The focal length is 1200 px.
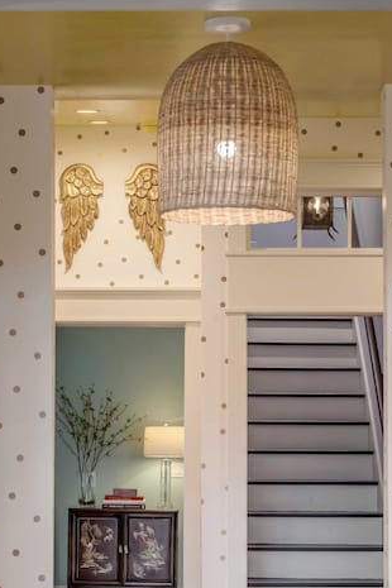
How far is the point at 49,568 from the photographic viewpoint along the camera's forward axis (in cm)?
461

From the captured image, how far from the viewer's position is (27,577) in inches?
181

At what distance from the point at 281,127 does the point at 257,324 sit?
16.7ft

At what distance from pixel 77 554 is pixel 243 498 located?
385 cm

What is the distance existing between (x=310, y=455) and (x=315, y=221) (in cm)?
186

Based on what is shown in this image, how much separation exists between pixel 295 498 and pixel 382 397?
96 cm

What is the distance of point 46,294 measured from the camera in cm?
474

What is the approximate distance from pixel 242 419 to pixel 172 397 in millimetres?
4364

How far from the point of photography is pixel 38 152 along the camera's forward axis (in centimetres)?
484

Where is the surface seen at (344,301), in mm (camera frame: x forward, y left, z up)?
(5984, -734, -40)

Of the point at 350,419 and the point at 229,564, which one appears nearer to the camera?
the point at 229,564

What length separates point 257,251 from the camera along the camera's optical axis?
602 cm

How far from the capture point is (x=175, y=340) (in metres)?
10.4

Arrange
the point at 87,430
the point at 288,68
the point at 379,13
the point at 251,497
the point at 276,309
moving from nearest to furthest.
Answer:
the point at 379,13
the point at 288,68
the point at 276,309
the point at 251,497
the point at 87,430

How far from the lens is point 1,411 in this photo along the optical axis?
4667 millimetres

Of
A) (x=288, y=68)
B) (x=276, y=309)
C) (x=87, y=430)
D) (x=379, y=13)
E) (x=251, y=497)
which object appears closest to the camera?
(x=379, y=13)

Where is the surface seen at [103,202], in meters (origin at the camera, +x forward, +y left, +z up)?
(6.54, 0.50, 0.49)

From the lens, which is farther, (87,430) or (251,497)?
(87,430)

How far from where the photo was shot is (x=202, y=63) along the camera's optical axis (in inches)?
144

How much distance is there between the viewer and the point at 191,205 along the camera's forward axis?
3.61m

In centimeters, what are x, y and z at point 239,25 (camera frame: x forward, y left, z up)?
(419, -15, 91)

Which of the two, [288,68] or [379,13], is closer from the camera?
[379,13]

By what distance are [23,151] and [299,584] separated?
3029 millimetres
